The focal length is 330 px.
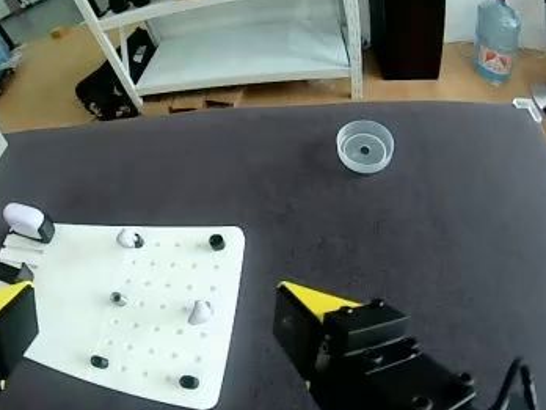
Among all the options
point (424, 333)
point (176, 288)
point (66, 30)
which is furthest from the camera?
point (66, 30)

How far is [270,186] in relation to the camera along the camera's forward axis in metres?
0.330

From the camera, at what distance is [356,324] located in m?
0.078

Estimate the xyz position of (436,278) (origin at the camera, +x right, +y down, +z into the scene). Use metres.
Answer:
(0.145, 0.063, 0.257)

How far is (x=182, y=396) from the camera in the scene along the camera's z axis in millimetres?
219

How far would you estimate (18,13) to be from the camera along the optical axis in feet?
8.309

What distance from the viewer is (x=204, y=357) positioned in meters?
0.237

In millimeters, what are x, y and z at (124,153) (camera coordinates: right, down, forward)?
(-185, -65, 385)

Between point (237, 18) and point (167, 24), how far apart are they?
44.4 cm

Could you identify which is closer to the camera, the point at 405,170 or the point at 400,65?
the point at 405,170

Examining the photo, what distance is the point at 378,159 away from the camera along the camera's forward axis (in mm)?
329

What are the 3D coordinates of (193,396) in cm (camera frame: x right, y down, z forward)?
(-4.8, 14.7, 21.9)

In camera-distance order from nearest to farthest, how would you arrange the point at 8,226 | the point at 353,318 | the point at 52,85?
the point at 353,318
the point at 8,226
the point at 52,85

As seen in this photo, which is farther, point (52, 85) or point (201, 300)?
point (52, 85)

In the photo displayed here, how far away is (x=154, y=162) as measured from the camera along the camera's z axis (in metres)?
0.367

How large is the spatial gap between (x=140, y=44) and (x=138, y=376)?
1.990 metres

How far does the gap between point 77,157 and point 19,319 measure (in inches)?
15.24

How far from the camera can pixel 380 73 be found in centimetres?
156.1

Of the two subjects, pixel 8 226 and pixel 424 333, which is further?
pixel 8 226

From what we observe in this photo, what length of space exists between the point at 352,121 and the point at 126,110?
5.292 feet

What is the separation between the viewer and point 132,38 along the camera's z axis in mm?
1765

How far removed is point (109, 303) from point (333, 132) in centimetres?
28.8

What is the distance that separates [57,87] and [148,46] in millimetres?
997
